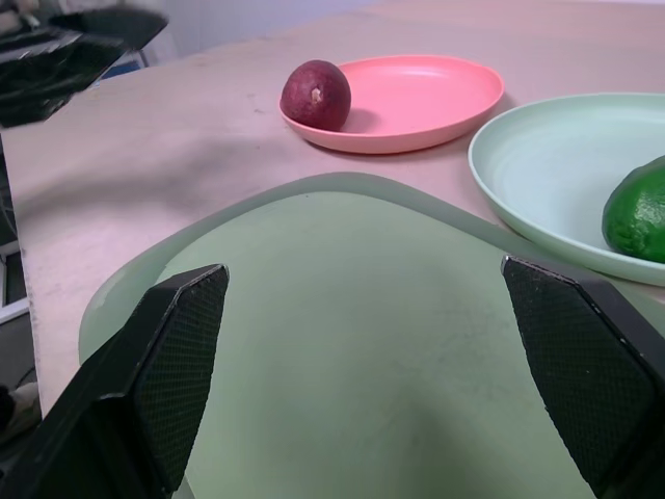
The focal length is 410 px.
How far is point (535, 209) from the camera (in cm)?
22.9
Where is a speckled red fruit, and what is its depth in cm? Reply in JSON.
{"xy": [315, 101], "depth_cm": 32.6}
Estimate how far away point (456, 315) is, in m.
0.185
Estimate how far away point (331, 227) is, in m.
0.249
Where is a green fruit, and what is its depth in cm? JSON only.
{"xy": [634, 213], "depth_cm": 17.8}
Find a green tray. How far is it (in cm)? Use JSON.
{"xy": [372, 378], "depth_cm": 16.7}
